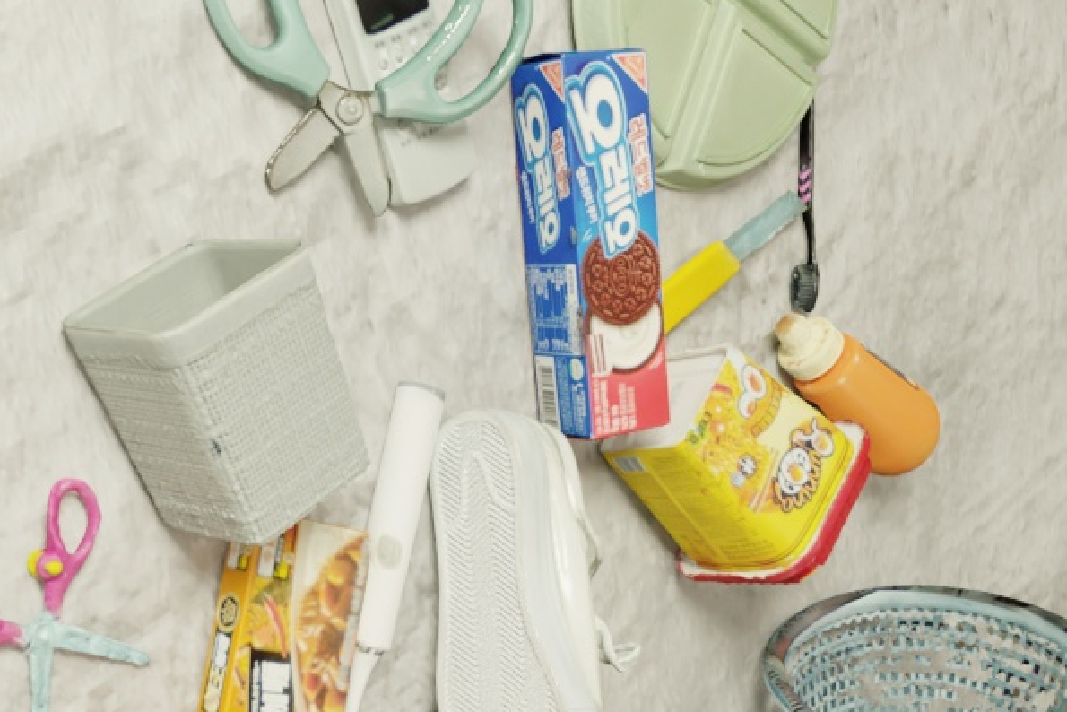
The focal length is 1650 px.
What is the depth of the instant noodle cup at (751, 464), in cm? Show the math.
Edges: (605, 440), (811, 573)
Real span ≈ 14.6 cm
Span in the image = √((811 − 605)² + (573 − 440)²) = 245 px
Distance = focal length × real span / span in the image = 1650 × 14.6 / 245 = 98.3 cm
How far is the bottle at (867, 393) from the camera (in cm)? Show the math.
Edges: (785, 314), (924, 462)
Real span ≈ 13.5 cm
Span in the image = √((924 − 785)² + (462 − 314)²) = 203 px
Distance = focal length × real span / span in the image = 1650 × 13.5 / 203 = 109.7 cm
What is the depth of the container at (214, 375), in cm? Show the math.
Edges: (163, 257), (302, 519)
Real span ≈ 13.5 cm
Span in the image = √((302 − 163)² + (519 − 257)²) = 297 px
Distance = focal length × real span / span in the image = 1650 × 13.5 / 297 = 75.0 cm
